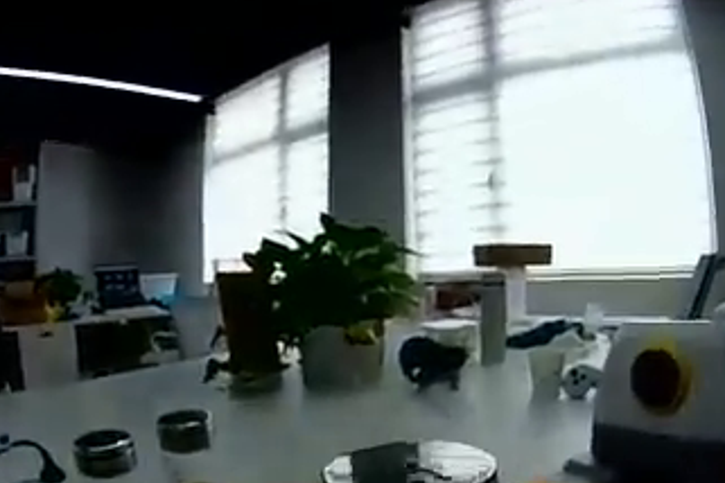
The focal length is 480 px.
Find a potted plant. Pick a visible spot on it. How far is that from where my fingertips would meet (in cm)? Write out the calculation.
Where the fingertips would meet: pixel (411, 465), depth: about 12.4 cm
Potted plant: pixel (339, 285), depth: about 96.8 cm
Ahead = object depth - fingertip depth = 96.8 - 12.4 = 84.4 cm
Right of the fingertips: about -16.4 cm
Down from the fingertips: about -4.4 cm
Total distance = sqrt(ahead^2 + right^2 + down^2) = sqrt(84.4^2 + (-16.4)^2 + (-4.4)^2) = 86.1 cm
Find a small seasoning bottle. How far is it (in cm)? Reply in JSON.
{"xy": [184, 432], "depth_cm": 36.2}
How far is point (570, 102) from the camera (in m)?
2.250
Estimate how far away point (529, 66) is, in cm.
235.1
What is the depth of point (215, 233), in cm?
402.9
